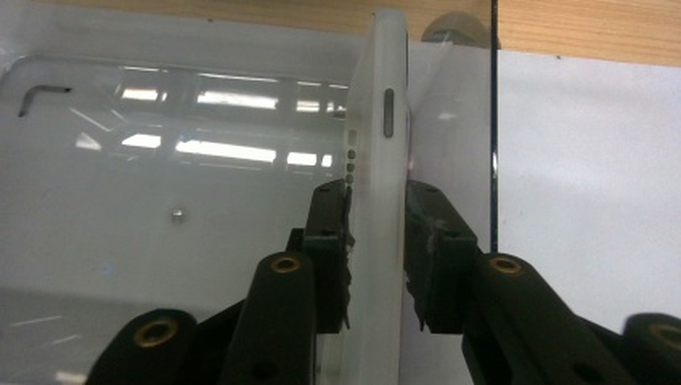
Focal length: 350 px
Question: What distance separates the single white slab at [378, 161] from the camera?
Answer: approx. 88 mm

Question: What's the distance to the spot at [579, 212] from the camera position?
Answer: approx. 179 mm

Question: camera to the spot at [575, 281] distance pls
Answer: approx. 171 mm

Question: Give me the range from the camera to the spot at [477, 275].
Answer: approx. 71 mm

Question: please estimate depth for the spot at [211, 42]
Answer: approx. 196 mm

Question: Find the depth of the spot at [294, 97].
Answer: approx. 189 mm

